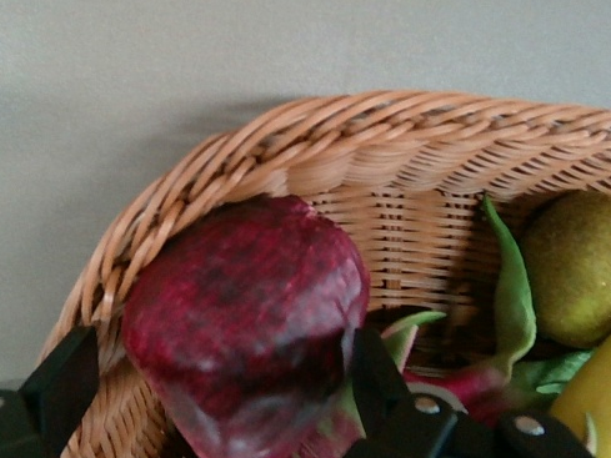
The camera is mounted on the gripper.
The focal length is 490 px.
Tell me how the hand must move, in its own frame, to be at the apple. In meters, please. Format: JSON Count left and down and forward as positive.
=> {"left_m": -0.008, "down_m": -0.026, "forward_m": -0.033}
